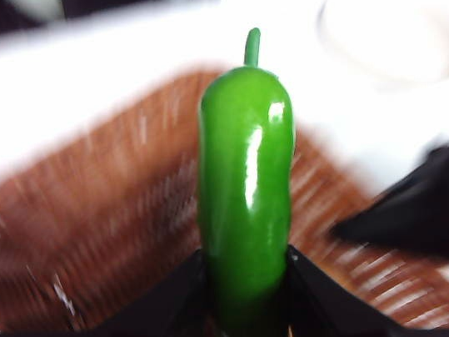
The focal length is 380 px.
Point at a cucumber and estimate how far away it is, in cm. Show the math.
Pixel: (246, 207)
Edge pixels: (197, 207), (290, 204)
Span in pixels = sqrt((290 - 197)^2 + (207 - 204)^2) = 93 px
Actual span ≈ 2.8 cm
Depth = focal length * actual span / span in pixels = 380 * 2.8 / 93 = 11.4 cm
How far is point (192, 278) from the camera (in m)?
0.10
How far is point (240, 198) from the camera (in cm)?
10.6
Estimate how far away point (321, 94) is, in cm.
46.2
